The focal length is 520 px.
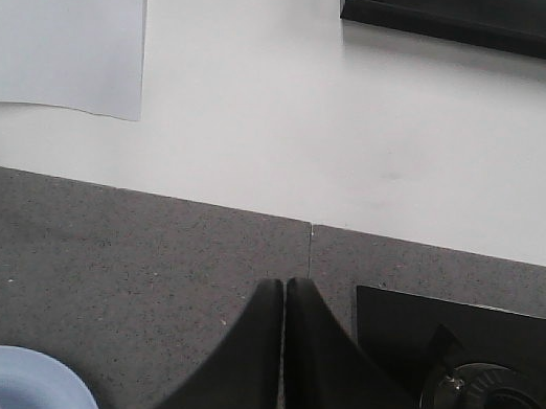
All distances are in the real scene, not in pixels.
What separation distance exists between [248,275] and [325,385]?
55.6 centimetres

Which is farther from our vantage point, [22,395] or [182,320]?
[182,320]

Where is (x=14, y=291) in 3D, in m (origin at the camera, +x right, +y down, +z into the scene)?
(-0.271, 0.091, 0.561)

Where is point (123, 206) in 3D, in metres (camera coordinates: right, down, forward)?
(-0.194, 0.002, 0.685)

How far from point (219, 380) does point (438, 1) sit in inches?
18.76

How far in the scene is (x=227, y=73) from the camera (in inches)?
23.25

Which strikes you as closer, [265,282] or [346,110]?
[265,282]

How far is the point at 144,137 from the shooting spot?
2.158 feet

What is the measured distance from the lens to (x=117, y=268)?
23.86 inches

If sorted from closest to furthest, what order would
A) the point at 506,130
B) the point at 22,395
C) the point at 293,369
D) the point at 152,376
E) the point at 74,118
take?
the point at 293,369 < the point at 22,395 < the point at 152,376 < the point at 506,130 < the point at 74,118

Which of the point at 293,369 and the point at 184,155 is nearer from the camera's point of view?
the point at 293,369

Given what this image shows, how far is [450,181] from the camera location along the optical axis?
651mm

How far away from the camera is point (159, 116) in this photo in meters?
0.64

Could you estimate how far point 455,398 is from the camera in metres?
0.52

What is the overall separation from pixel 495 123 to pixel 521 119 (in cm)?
2.8

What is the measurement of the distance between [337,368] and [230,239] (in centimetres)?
59.2

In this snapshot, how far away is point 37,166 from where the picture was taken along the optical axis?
704mm

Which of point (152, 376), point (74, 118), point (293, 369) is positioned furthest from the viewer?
point (74, 118)

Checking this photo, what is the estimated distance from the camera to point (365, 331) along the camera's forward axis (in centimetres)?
58.5

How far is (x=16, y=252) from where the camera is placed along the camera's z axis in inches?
23.65

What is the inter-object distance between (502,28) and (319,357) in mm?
463

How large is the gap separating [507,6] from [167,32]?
34.5 centimetres

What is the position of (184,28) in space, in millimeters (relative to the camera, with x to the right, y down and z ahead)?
(-96, -191, 562)
